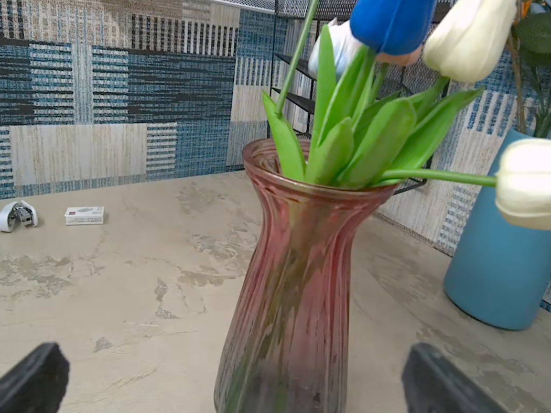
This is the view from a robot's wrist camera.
**Question:** If a text caption were centered exactly between the blue vase @ (497, 278) and the pink vase @ (280, 378), on which side of the caption would the blue vase @ (497, 278) be: left or right?
**Answer:** Right.

**Question:** After a horizontal flip of the image, would the blue vase @ (497, 278) sit on the left side of the pink vase @ (280, 378)?
**Answer:** Yes.

